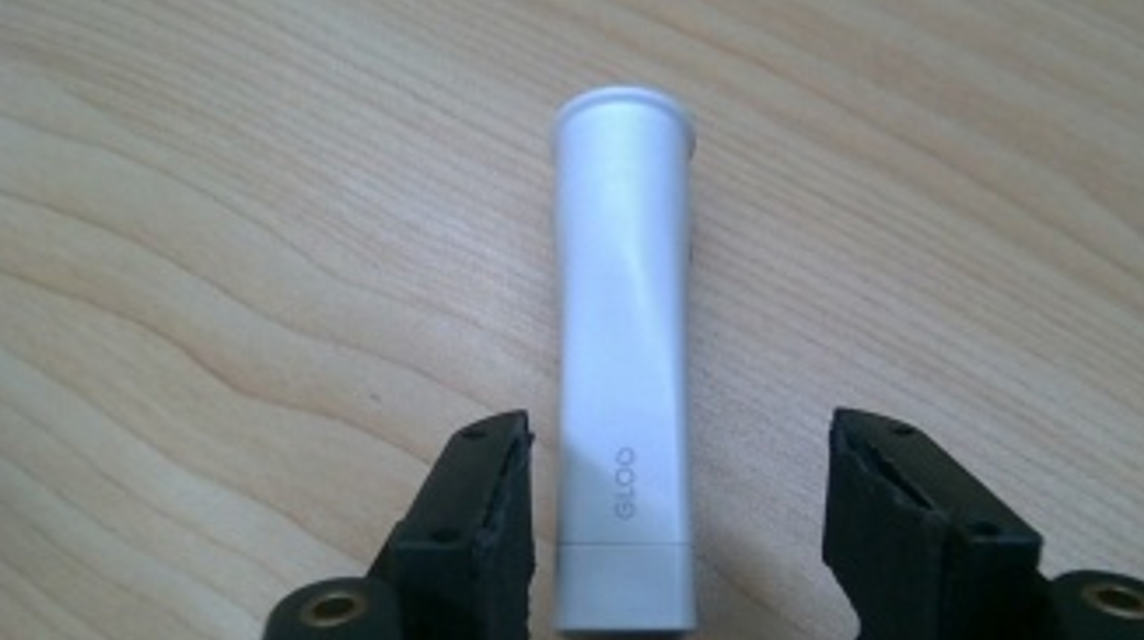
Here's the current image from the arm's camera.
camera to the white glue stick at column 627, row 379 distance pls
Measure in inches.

Roughly 4.5 inches.

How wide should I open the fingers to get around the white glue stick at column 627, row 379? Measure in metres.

Roughly 0.019 metres.

